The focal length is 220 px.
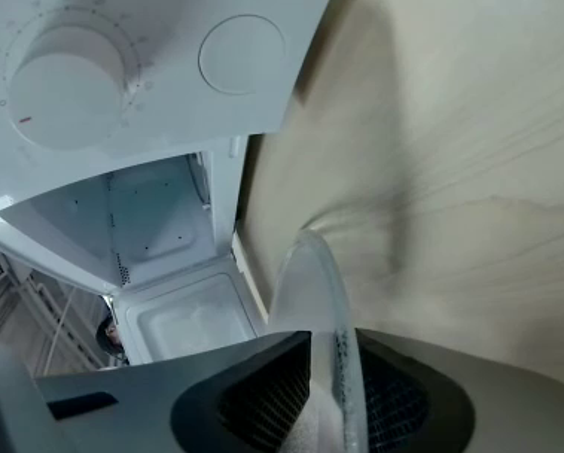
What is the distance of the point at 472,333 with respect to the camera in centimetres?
6.8

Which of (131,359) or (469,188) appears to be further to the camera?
(131,359)

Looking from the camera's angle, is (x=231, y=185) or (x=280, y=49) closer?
(x=280, y=49)

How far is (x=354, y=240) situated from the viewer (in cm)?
12.5

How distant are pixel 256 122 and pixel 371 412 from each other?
5.96 inches

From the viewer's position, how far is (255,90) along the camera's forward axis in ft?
0.317

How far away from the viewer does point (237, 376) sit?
0.070m

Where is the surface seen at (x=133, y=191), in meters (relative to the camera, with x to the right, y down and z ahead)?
(-0.309, -0.070, 0.433)

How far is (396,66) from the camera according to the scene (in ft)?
0.225

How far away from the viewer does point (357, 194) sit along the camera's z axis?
11.1cm

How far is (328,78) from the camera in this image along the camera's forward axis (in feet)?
0.343

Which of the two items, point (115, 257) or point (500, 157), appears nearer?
point (500, 157)

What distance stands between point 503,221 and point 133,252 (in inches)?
19.02

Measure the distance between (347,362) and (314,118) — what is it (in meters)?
0.131

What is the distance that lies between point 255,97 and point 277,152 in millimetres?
82

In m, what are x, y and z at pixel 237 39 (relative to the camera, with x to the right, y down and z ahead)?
(-0.019, -0.070, 0.071)

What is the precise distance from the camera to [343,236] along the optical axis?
0.438ft

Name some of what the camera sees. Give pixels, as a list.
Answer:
- dial (72, 82)
